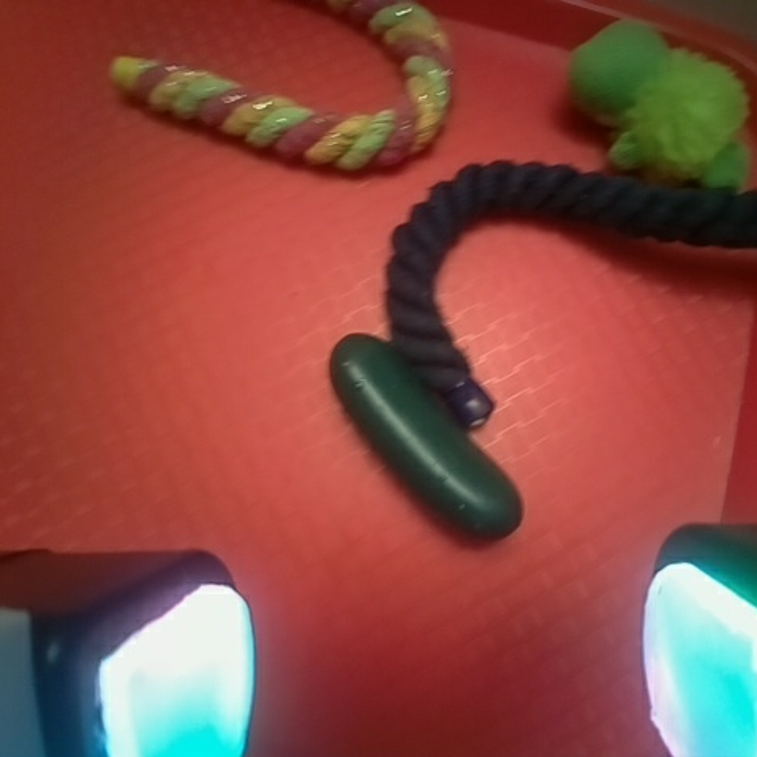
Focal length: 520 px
To avoid crossing, the arm entering from the image's left edge should take which object, the green plush toy or the pickle?
A: the green plush toy
B: the pickle
=> B: the pickle
If I drag the pickle straight toward the green plush toy, which way does it move in the image, left or right?
A: right
B: left
=> A: right
Is the right half of the image free of the part of the red tray at pixel x=136, y=362?
A: no
B: yes
=> B: yes
